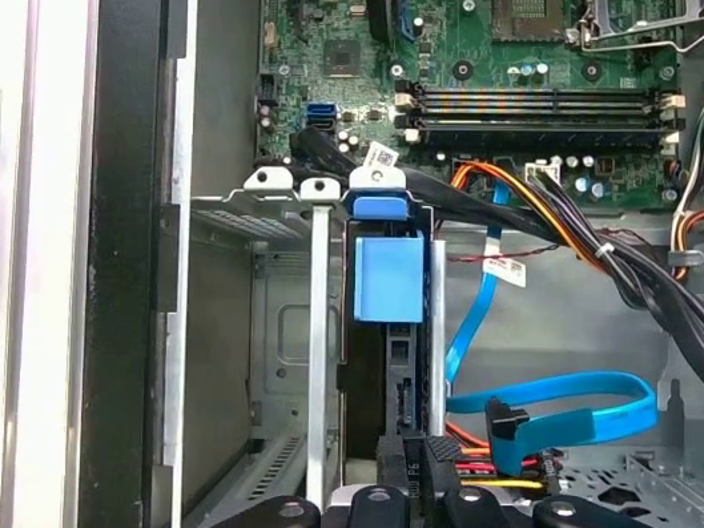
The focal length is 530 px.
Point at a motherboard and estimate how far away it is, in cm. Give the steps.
Location: (421, 44)
Opposite edges: (261, 71), (676, 71)
Size in pixels = 676 - 261 = 415 px
Actual size ~ 24.1 cm
Distance = focal length * actual size / size in pixels = 530 * 24.1 / 415 = 30.8 cm
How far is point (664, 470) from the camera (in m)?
0.30
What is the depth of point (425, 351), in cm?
17.1
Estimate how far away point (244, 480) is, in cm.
22.4
